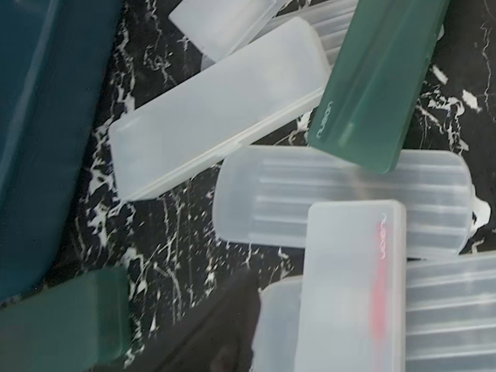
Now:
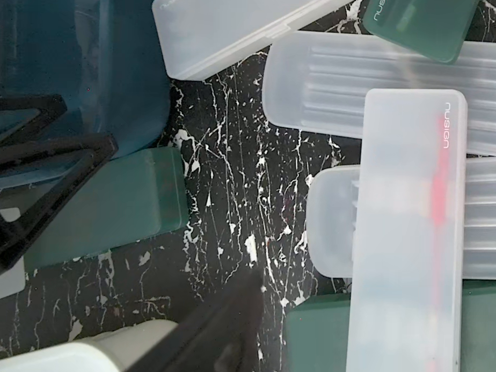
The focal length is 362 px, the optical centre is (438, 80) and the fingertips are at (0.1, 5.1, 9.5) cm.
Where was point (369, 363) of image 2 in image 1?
out of view
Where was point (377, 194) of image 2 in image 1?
[320, 308]
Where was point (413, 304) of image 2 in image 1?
out of view
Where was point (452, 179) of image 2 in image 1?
[390, 288]
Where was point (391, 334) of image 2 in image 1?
out of view
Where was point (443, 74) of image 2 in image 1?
[385, 181]
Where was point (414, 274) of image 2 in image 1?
out of view
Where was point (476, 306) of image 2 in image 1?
out of view
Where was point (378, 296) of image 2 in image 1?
out of view
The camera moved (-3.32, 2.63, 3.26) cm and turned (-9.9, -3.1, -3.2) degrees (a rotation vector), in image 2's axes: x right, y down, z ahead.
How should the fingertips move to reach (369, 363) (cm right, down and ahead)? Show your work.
In image 1: out of view, so can't triangulate
Depth by eye ≈ 22.8 cm
Right of the camera ≈ -4.3 cm
Down from the camera ≈ 16.7 cm
From the fingertips = (right, down, depth) − fingertips = (-4.3, 16.7, 22.8) − (0.1, 5.1, 9.5) = (-4.4, 11.6, 13.3) cm
Between the fingers? no
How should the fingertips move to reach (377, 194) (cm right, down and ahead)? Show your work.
In image 1: (320, 308)
Lens distortion: small
With the camera's turn undone = (320, 308) rotated by (9.9, 3.1, 3.2) degrees = (341, 220)
Disparity in x = 341 − 377 = -36 px
Pixels from centre = 341 − 438 = -97 px
Depth = (focal length × move right − pixels from centre × move ahead) ÷ disparity = (362 × (-3.32) − (-97) × 3.26) ÷ (-36) = (-1201.84 − (-316.22)) ÷ (-36) = -885.62 ÷ (-36) = 24.6 cm
Right of the camera ≈ -4.1 cm
Down from the camera ≈ 7.2 cm
From the fingertips = (right, down, depth) − fingertips = (-4.1, 7.2, 24.6) − (0.1, 5.1, 9.5) = (-4.2, 2.1, 15.1) cm
Between the fingers? no
